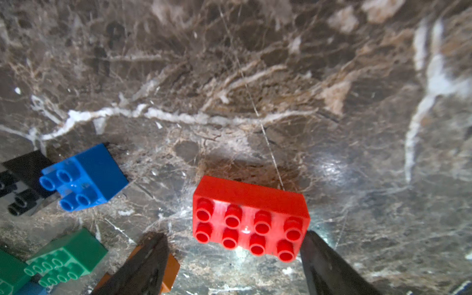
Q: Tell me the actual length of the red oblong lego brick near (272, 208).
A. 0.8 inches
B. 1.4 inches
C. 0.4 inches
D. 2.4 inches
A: D. 2.4 inches
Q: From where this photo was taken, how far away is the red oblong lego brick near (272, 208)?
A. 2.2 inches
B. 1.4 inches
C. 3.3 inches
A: C. 3.3 inches
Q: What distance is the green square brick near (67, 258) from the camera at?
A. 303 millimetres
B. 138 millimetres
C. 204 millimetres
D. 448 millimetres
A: B. 138 millimetres
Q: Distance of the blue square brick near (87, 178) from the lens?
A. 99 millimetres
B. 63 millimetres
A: A. 99 millimetres
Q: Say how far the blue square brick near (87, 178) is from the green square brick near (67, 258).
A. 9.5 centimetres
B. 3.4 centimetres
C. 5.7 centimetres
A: A. 9.5 centimetres
